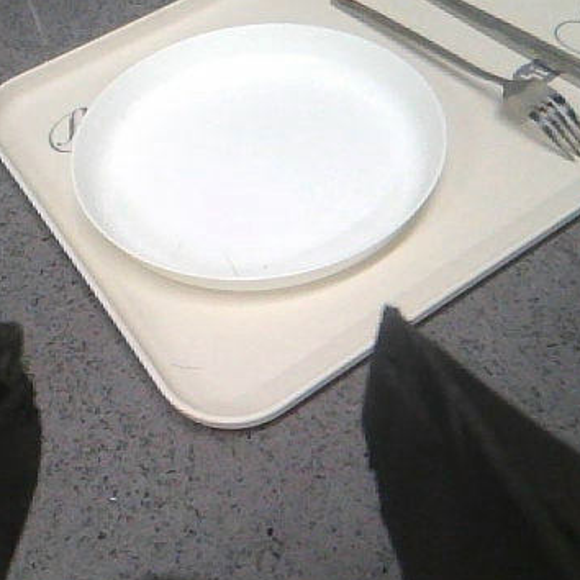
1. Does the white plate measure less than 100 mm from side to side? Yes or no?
no
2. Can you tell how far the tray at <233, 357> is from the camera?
331 mm
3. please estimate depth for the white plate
408 mm
